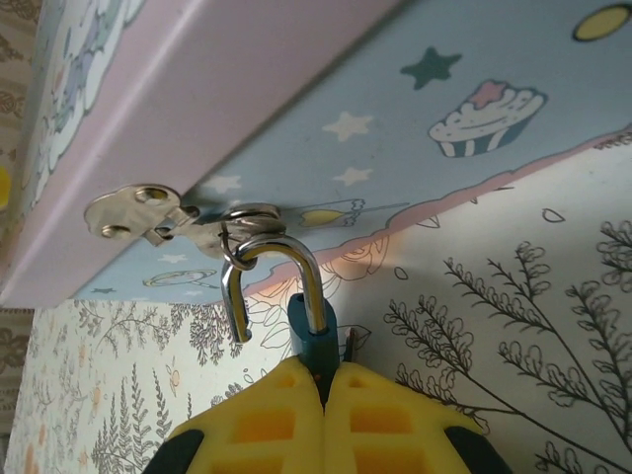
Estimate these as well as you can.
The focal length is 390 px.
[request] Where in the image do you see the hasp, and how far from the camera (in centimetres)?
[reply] x=148, y=212, 7.1 cm
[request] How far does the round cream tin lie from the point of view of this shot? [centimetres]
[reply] not in frame
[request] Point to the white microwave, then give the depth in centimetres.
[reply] can't see any white microwave
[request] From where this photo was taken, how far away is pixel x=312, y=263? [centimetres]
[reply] ~8.5 cm
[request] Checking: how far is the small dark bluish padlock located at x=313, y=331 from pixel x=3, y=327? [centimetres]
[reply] ~66.0 cm
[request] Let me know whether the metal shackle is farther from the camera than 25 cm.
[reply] no
